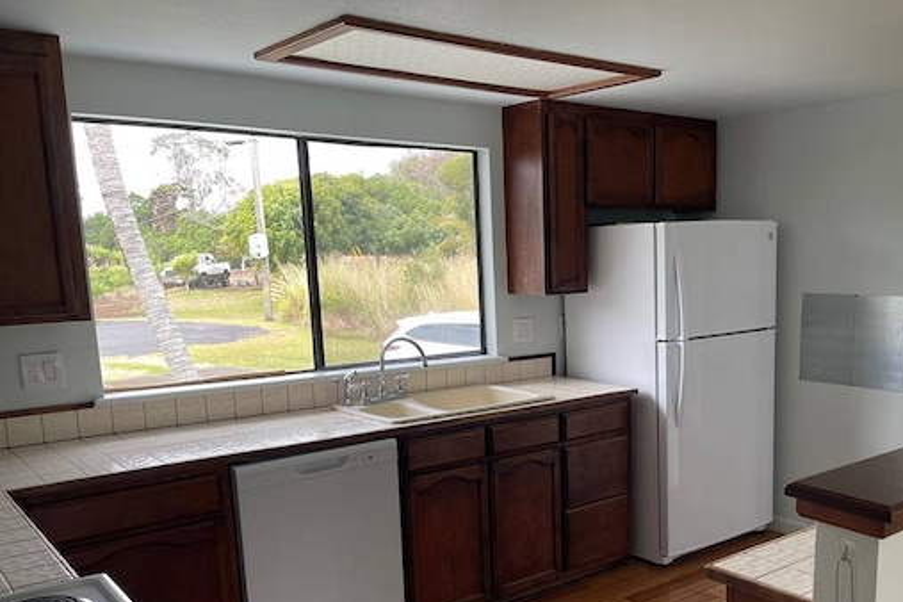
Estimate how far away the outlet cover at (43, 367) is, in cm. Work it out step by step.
Endpoints: (20, 369), (61, 369)
Physical span ≈ 14.4 cm
Span in the image = 61 − 20 = 41 px
Focal length ≈ 870 px
Depth = focal length × physical span / span in the image = 870 × 14.4 / 41 = 305.6 cm
